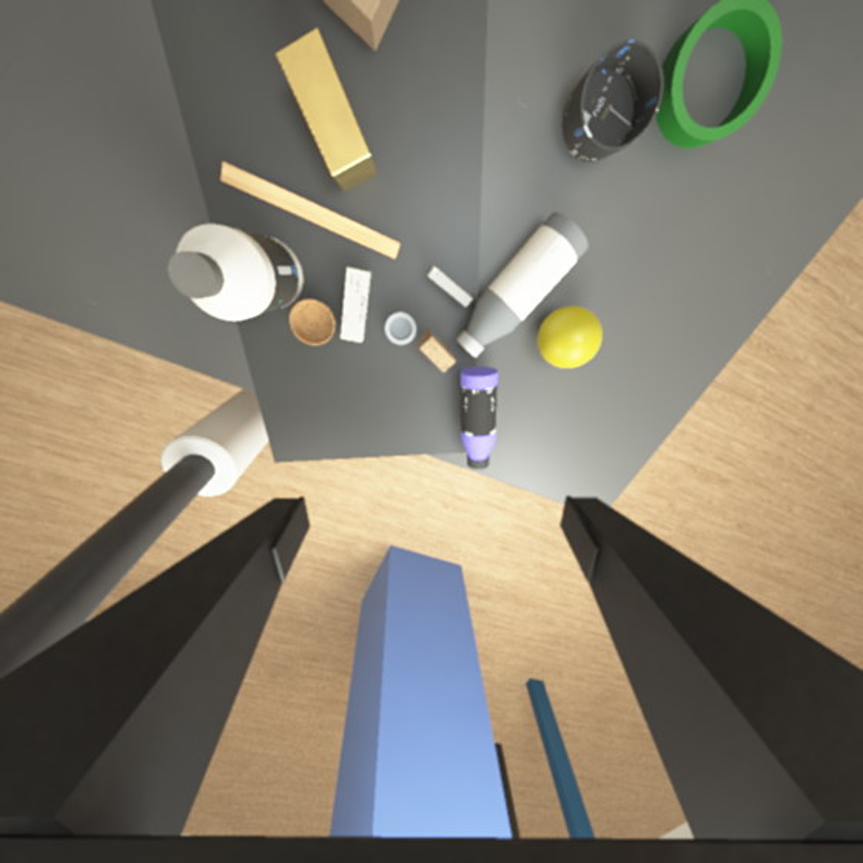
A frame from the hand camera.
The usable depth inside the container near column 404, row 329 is 1.4 cm.
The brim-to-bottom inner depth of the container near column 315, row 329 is 1.5 cm.
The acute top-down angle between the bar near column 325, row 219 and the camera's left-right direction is 22 deg.
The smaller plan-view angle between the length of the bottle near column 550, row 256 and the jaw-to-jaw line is 49 deg.
